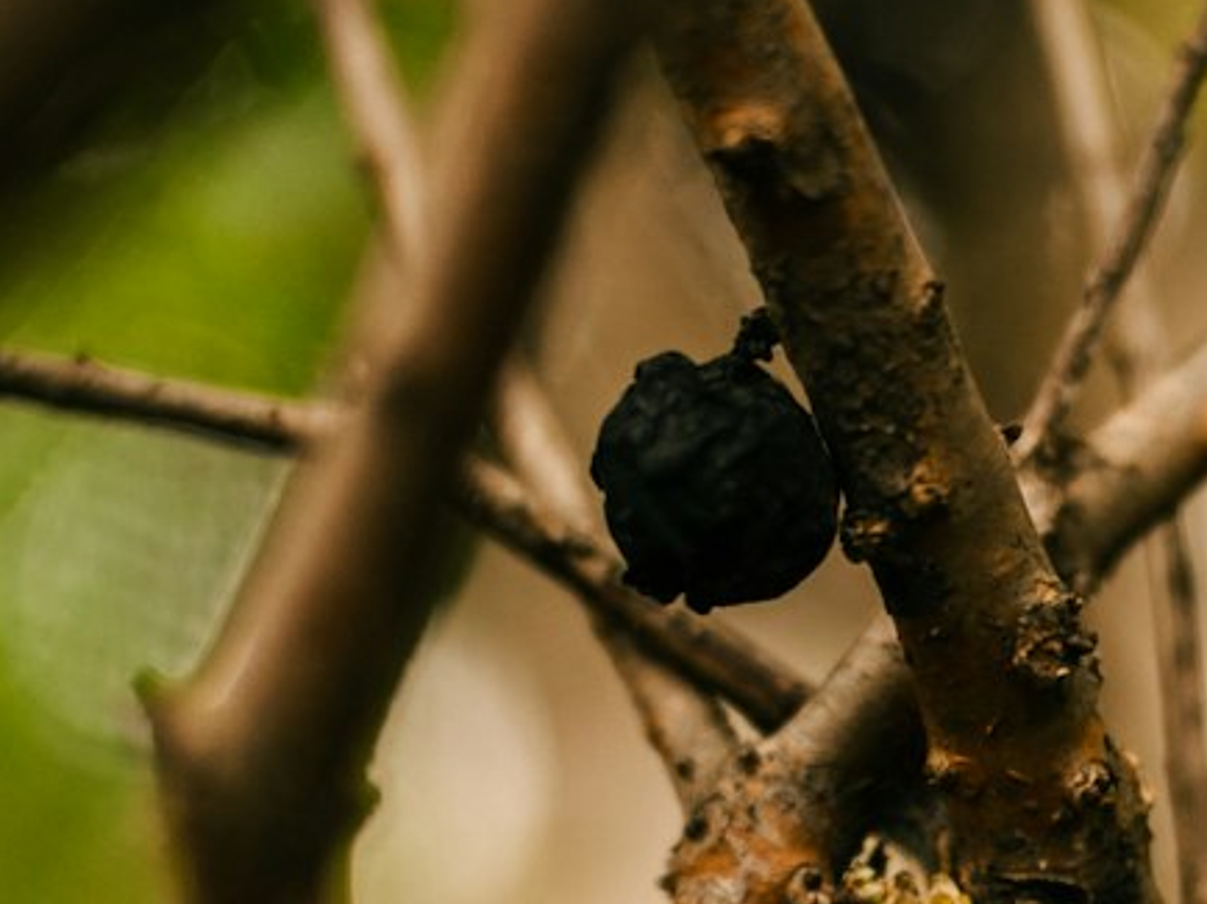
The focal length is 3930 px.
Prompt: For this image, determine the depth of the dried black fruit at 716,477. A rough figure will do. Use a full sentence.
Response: The camera sees the dried black fruit at 716,477 at a depth of 24 cm.

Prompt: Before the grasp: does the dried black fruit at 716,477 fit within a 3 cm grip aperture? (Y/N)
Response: Y

